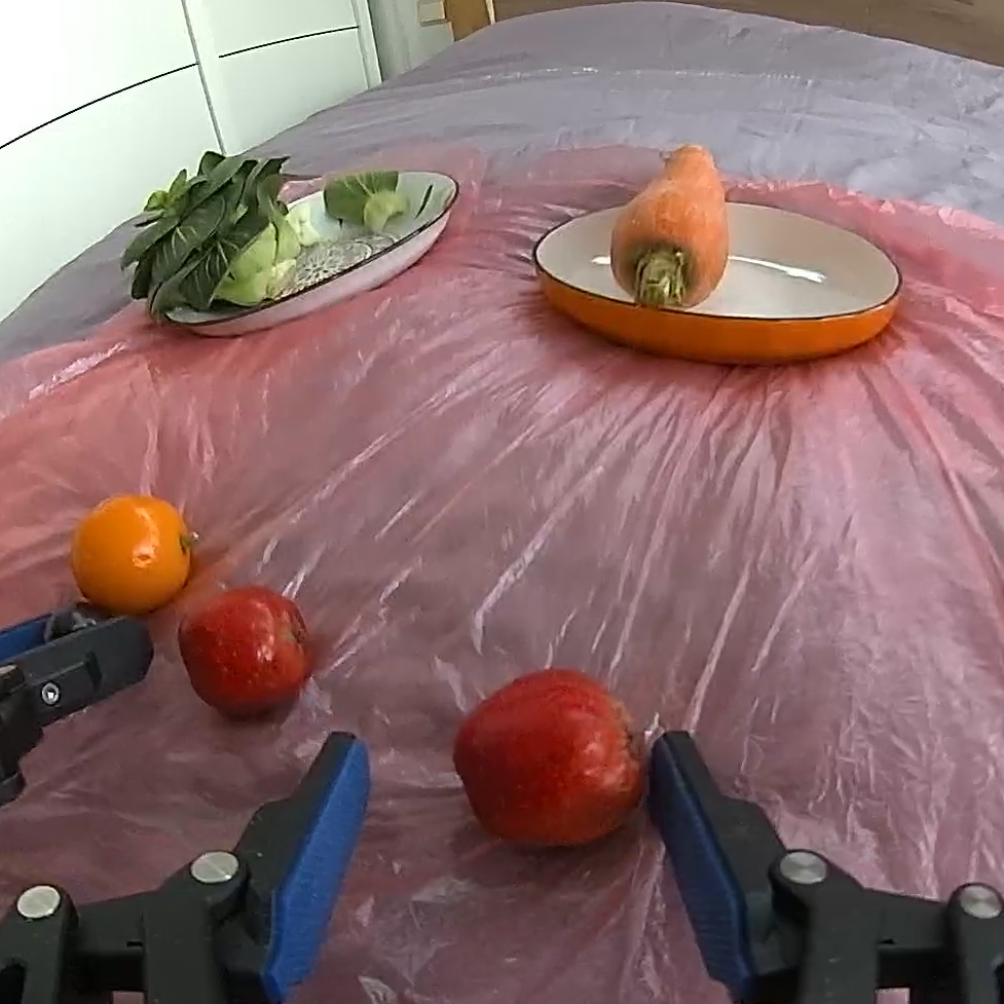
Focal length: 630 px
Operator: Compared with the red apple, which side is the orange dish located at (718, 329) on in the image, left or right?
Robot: right
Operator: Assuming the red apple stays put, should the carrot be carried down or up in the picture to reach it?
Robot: down
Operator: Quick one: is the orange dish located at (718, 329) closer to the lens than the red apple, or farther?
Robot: farther
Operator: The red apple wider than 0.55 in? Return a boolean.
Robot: True
